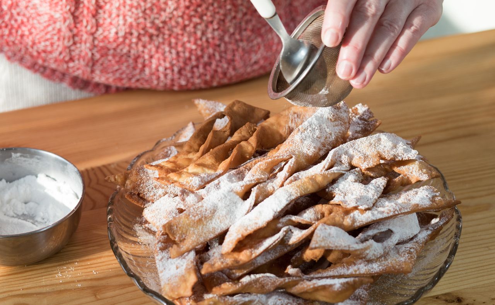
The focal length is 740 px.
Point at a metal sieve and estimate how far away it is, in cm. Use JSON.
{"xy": [314, 73], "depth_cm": 56.3}
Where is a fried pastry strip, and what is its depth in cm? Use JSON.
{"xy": [390, 258], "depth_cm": 51.4}
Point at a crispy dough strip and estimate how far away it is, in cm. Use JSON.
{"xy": [379, 211], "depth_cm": 52.8}
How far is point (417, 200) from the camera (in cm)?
53.9
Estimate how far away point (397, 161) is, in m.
0.59
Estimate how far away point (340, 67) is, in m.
0.58
